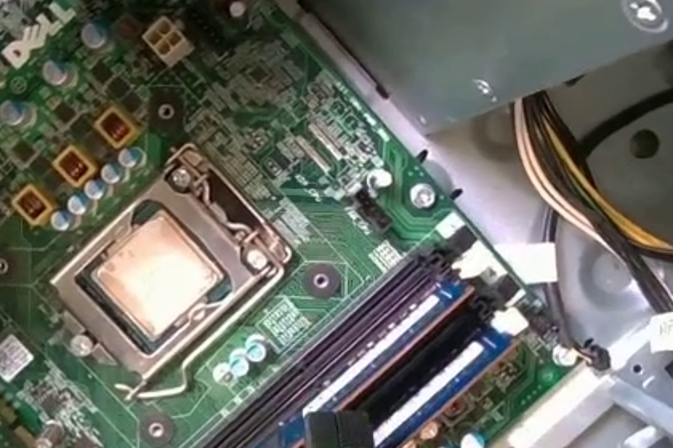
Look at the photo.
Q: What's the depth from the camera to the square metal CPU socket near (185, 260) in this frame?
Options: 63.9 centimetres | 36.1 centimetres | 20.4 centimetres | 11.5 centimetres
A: 20.4 centimetres
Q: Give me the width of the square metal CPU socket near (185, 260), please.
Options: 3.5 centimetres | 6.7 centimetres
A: 6.7 centimetres
